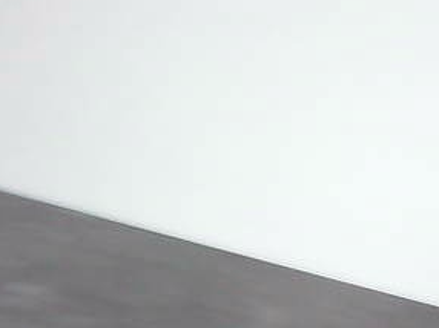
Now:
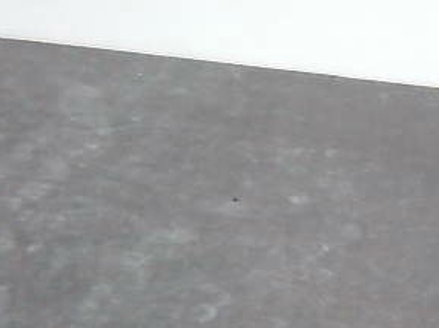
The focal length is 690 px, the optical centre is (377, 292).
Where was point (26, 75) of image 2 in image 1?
[228, 293]
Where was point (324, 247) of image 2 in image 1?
out of view
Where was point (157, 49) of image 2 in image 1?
[333, 276]
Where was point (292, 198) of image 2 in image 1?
out of view
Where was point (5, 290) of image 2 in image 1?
out of view
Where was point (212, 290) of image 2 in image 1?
out of view
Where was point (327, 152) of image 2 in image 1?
out of view
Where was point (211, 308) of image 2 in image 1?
out of view
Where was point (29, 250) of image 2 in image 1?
out of view
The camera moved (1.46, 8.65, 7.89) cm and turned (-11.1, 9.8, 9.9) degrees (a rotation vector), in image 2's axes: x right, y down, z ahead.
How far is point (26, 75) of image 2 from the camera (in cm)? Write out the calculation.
In image 1: (228, 293)
Lens distortion: small
Corrected for the turn = (228, 293) rotated by (11.1, -9.8, -9.9) degrees = (86, 193)
Shift in y = 193 - 75 = 118 px
Pixels from centre = 193 - 292 = -99 px
Depth = (focal length * move down - pixels from centre * move ahead) / shift = (690 * 8.65 - (-99) * 7.89) / 118 = (5968.5 - (-781.11)) / 118 = 6749.61 / 118 = 57.2 cm
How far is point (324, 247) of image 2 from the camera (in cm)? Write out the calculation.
In image 1: out of view, so can't triangulate
Depth: about 40.8 cm
